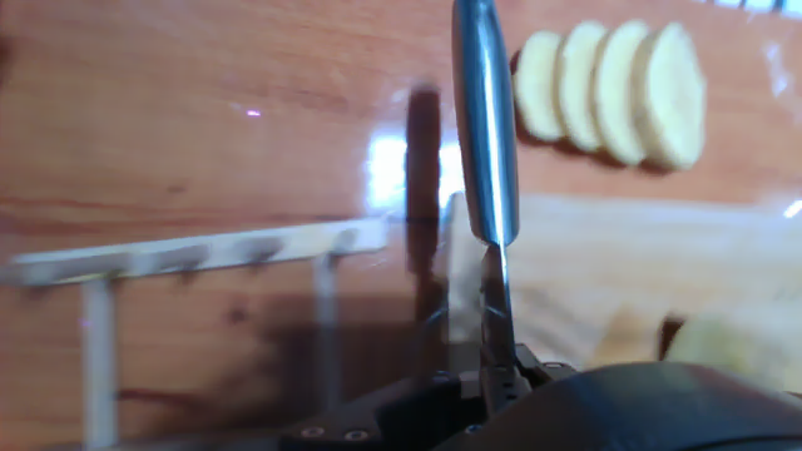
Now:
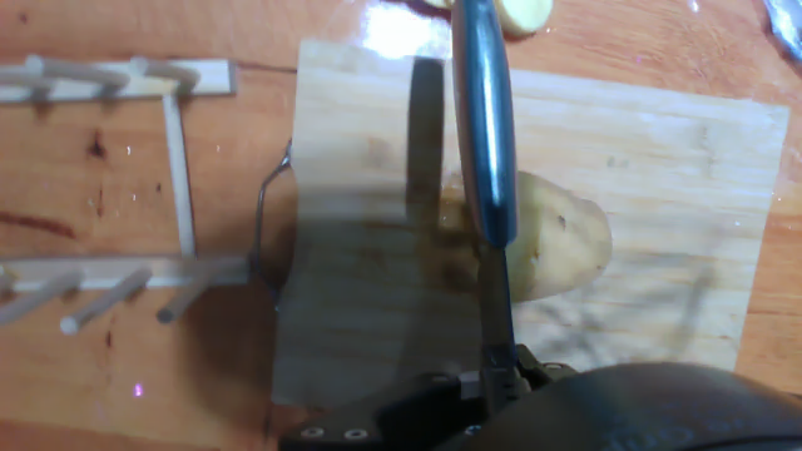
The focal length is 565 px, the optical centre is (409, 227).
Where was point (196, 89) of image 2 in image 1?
[353, 247]
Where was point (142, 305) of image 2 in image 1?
out of view
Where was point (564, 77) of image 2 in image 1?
[723, 208]
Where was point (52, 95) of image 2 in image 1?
[200, 260]
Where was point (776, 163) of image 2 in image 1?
out of view
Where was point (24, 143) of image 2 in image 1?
[167, 310]
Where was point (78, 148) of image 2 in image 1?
[219, 315]
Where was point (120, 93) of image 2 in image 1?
[276, 255]
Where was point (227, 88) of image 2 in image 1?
[383, 242]
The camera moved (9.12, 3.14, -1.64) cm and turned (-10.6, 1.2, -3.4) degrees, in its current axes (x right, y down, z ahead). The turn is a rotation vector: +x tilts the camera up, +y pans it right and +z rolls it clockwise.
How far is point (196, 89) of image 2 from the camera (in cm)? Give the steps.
Same point in image 1: (353, 247)
Lens distortion: small
Corrected for the turn = (353, 247) rotated by (10.6, -1.2, 3.4) degrees = (342, 138)
Parallax in x = 342 - 196 = 146 px
Pixels from centre = 342 - 409 = -67 px
Depth = (focal length · move right - pixels from centre · move ahead) / parallax = (565 · 9.12 - (-67) · (-1.64)) / 146 = (5152.8 - 109.88) / 146 = 5042.92 / 146 = 34.5 cm
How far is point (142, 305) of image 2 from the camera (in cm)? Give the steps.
Same point in image 1: out of view, so can't triangulate
Estimated depth ≈ 39.0 cm
